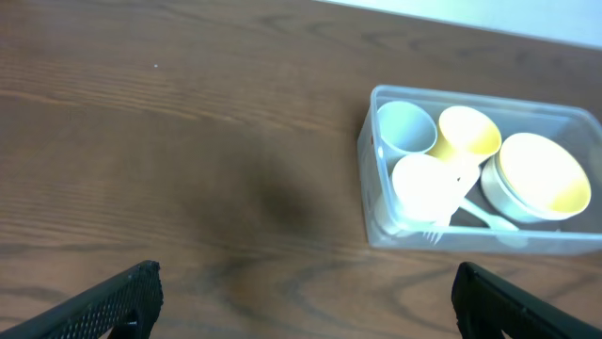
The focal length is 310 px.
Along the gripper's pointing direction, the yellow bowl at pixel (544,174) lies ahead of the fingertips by 29.3 centimeters.
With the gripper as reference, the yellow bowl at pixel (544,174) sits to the right.
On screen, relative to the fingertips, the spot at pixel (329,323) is lower.
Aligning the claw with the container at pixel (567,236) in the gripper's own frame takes 27.4 centimeters to the right and 12.9 centimeters down.
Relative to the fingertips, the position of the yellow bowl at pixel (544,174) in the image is higher.
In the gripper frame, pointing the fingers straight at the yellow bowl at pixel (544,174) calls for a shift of 31.8 centimeters to the right and 11.0 centimeters down.
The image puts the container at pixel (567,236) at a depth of 31.7 centimeters.
